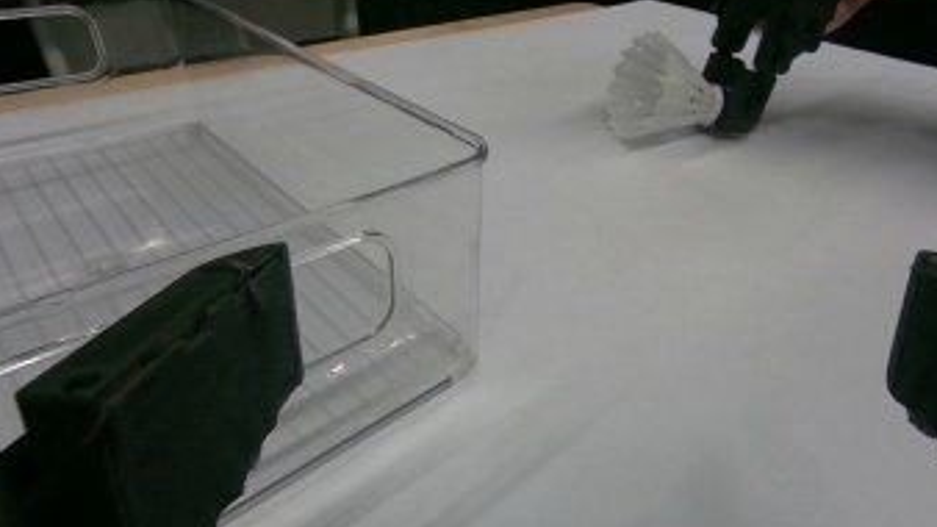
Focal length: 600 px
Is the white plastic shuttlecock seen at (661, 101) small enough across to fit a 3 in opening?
Yes.
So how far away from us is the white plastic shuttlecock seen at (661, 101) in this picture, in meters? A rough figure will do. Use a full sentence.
The distance between the lens and the white plastic shuttlecock seen at (661, 101) is 0.36 m.
